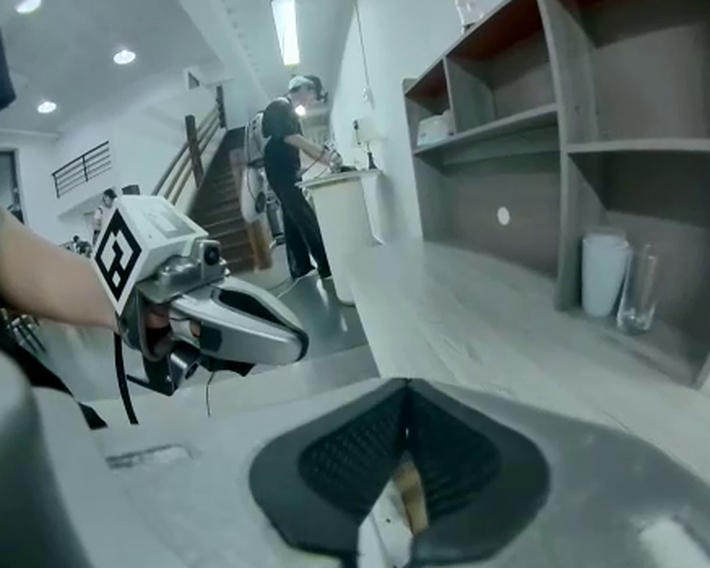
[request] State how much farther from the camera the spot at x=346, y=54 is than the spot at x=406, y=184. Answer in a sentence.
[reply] The spot at x=346, y=54 is 24.4 in farther back.
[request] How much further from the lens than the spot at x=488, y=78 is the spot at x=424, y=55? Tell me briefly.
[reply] 10.8 in farther.
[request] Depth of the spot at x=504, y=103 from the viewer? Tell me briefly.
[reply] Estimated at 17.3 in.
